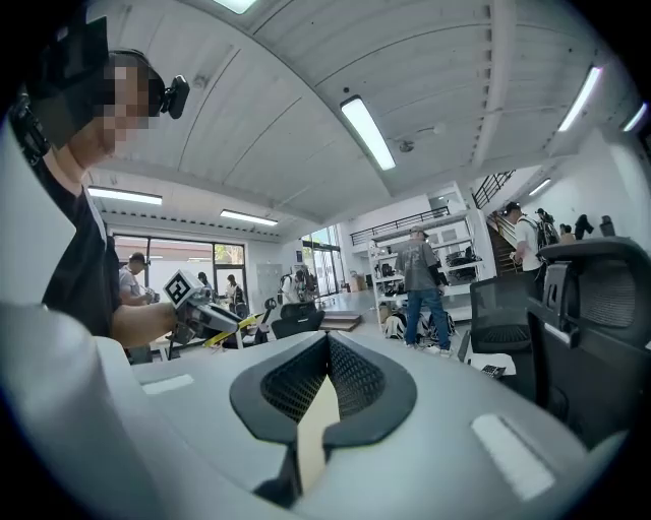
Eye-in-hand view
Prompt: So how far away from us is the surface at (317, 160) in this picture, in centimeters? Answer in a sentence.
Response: The surface at (317, 160) has a depth from the camera of 207.2 cm.

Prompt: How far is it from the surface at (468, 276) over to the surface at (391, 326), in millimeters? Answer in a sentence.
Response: distance from the surface at (468, 276) to the surface at (391, 326) is roughly 4454 mm

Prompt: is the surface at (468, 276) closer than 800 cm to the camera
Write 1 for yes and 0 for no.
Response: 1

